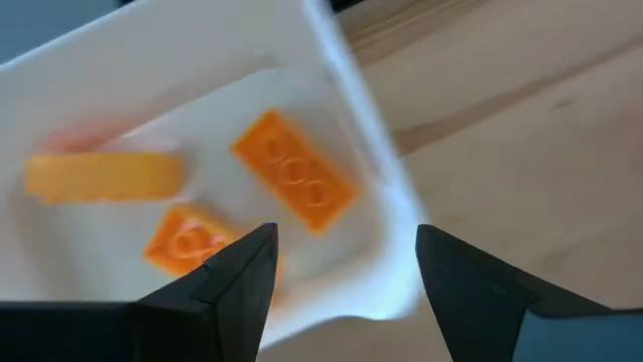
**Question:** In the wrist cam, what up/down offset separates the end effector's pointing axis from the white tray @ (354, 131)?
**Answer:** 2 cm up.

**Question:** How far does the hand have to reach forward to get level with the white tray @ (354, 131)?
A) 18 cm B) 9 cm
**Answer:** B) 9 cm

